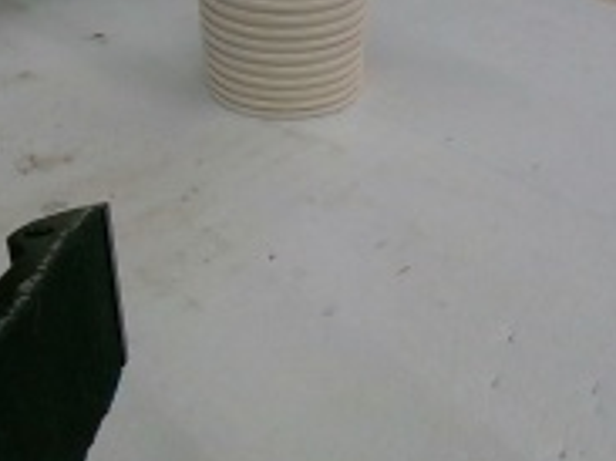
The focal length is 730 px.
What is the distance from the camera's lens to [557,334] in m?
0.22

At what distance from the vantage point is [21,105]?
320mm

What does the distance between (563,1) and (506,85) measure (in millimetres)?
122

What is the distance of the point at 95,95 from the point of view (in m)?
0.33

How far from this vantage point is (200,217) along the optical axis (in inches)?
10.30

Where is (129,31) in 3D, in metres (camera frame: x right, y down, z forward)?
(-0.091, -0.101, 0.383)

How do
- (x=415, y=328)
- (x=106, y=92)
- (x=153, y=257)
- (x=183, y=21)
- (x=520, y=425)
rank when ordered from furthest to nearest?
(x=183, y=21), (x=106, y=92), (x=153, y=257), (x=415, y=328), (x=520, y=425)

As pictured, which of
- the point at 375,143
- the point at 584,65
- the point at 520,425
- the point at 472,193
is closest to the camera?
the point at 520,425

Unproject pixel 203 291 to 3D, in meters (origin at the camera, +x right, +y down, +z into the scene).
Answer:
(-0.033, 0.020, 0.232)

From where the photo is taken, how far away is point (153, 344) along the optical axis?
21.3cm

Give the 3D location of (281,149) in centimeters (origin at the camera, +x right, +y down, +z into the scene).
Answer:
(-1.1, -3.2, 29.8)

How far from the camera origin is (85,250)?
0.342 ft

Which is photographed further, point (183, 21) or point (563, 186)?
point (183, 21)

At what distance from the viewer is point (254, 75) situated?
309 millimetres

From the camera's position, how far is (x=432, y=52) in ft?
1.23

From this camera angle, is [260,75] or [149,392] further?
[260,75]

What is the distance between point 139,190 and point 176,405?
10.4cm

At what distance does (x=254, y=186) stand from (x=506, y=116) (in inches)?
4.83

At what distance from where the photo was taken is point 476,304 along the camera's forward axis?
22.9 cm

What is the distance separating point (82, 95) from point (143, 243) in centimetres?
11.1

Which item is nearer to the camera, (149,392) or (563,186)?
(149,392)

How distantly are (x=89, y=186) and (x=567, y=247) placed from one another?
17.4 cm

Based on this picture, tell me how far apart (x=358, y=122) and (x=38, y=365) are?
0.25 metres
